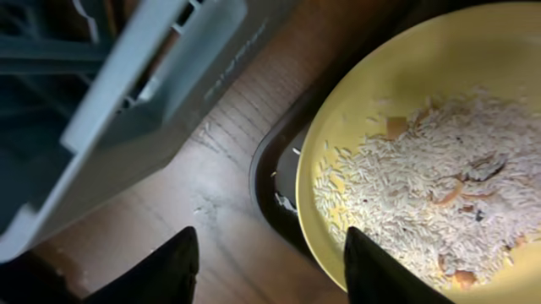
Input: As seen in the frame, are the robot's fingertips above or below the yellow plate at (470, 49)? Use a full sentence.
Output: In the frame, the robot's fingertips are below the yellow plate at (470, 49).
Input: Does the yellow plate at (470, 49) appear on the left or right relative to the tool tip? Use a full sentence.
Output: The yellow plate lies to the gripper's right.
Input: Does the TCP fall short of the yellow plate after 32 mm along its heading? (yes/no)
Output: yes
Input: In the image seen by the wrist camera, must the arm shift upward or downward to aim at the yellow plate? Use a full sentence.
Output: In the camera picture, the vertical way to aim at the yellow plate is up.
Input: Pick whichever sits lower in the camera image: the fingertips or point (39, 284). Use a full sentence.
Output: Point (39, 284) is lower in the camera image.
